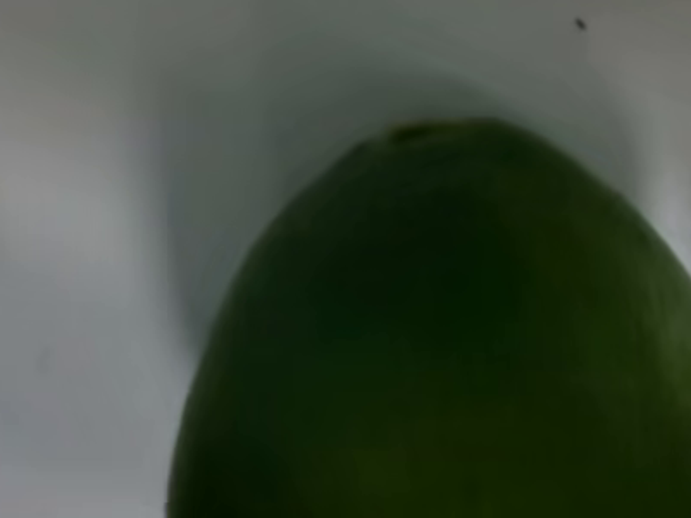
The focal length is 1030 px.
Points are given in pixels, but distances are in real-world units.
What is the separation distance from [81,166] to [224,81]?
0.03 m

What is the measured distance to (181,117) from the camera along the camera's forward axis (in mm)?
141

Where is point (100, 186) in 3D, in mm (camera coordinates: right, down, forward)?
(-35, -10, 149)

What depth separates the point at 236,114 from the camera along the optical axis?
5.49 inches

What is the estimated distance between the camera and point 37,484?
6.82 inches

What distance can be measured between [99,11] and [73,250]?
0.120 ft

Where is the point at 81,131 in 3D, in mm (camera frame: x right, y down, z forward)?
(-36, -18, 145)

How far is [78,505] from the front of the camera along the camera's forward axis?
174 mm

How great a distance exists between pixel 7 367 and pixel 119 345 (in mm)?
19

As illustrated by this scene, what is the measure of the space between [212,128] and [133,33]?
0.02 m

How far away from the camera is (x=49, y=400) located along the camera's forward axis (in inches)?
6.51

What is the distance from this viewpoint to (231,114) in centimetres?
14.0

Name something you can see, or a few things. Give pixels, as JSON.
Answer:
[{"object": "lime", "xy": [467, 372]}]

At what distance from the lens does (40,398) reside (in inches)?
6.52

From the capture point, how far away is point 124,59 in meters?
0.14
